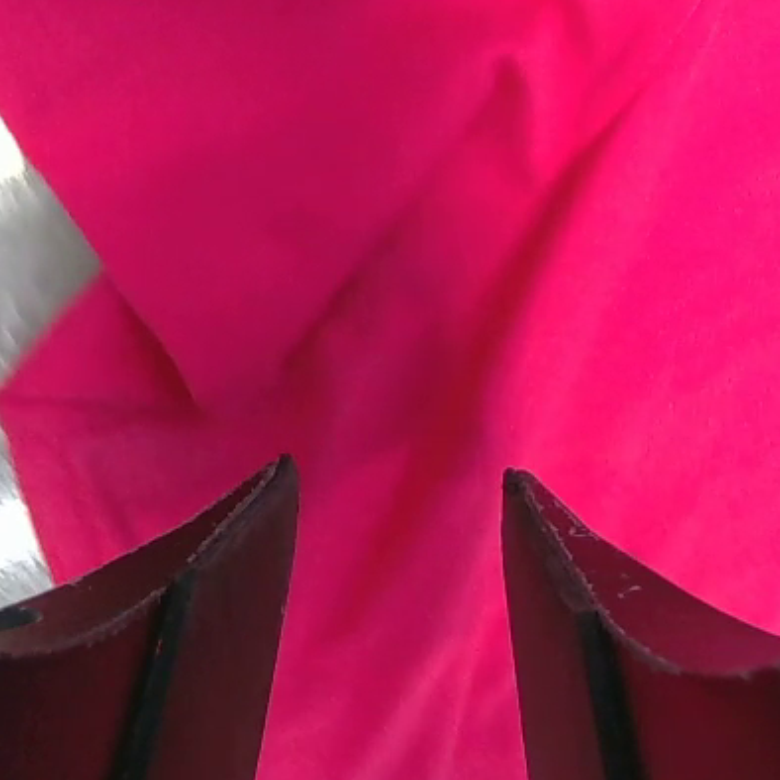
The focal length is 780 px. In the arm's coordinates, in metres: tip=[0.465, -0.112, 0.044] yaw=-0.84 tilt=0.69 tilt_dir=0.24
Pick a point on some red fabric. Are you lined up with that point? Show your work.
Red fabric: pixel (658, 208)
Spot straight below the gripper: (363, 443)
Gap right in the picture ≈ 0.074 m
Gap up in the picture ≈ 0.049 m
Picture right, in the arm's axes = (cos(yaw), sin(yaw)) = (cos(-0.84), sin(-0.84)) = (0.667, -0.745)
Picture up, in the arm's axes = (-sin(yaw), cos(yaw)) = (0.745, 0.667)
Move = gap right × picture right + gap up × picture up = 0.074 × (0.667, -0.745) + 0.049 × (0.745, 0.667) = (0.086, -0.022) m
New position = tip + move = (0.465, -0.112) + (0.086, -0.022) = (0.551, -0.134) m
Distance to move = √(0.086² + (-0.022)²) = 0.089 m
Lined up (within 0.02 m)? 0.089 ≥ 0.02, so no
